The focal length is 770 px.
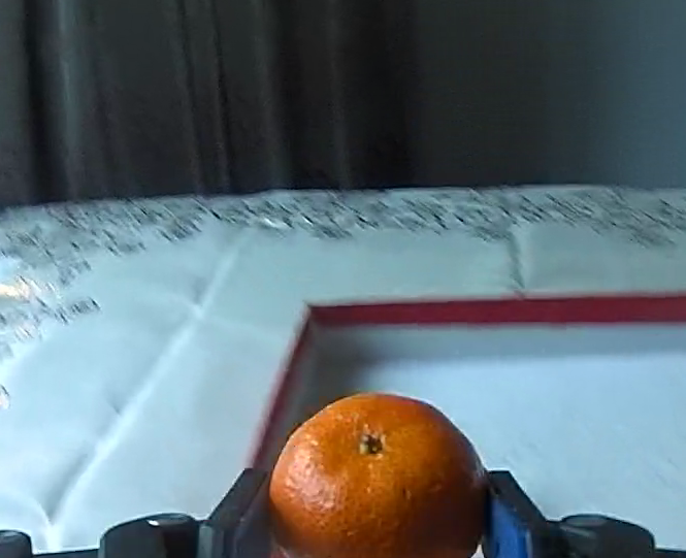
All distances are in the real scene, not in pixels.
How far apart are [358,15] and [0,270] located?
2.896 ft

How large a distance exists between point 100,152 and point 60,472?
53.7 cm

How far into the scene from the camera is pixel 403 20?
4.301 ft

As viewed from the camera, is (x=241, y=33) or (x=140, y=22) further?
(x=241, y=33)

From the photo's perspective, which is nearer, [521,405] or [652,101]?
[521,405]

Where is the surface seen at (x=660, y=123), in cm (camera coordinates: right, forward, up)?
(50.8, 114.8, 25.4)

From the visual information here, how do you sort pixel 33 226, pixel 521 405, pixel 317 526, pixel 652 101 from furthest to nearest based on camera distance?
1. pixel 652 101
2. pixel 33 226
3. pixel 521 405
4. pixel 317 526

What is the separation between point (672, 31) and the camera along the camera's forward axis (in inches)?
42.76

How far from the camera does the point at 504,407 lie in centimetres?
35.6

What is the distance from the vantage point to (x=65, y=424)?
1.203ft

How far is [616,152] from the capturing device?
3.965 ft

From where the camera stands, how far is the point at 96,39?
30.28 inches

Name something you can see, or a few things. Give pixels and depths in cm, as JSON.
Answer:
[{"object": "worktop", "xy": [29, 367], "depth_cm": 42.4}]

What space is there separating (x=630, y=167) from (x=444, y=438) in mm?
1188

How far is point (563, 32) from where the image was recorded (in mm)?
1182

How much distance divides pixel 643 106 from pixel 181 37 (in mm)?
728

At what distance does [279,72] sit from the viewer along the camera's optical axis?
1033mm

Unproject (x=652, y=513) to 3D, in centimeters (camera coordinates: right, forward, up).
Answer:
(12.2, 27.8, -9.3)
